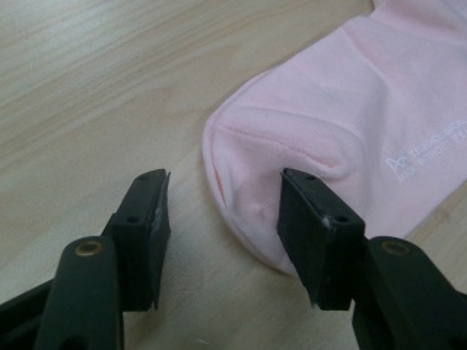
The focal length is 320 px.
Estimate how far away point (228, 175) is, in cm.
9.9
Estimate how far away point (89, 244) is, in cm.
6.9
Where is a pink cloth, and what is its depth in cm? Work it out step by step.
Position in the image: (372, 114)
Endpoints: (321, 41), (428, 214)
Apparent span = sqrt((428 - 321)**2 + (214 - 41)**2) = 203 px
Actual span ~ 8.2 cm
Distance = focal length * actual span / apparent span = 320 * 8.2 / 203 = 12.9 cm
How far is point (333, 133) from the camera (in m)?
0.10
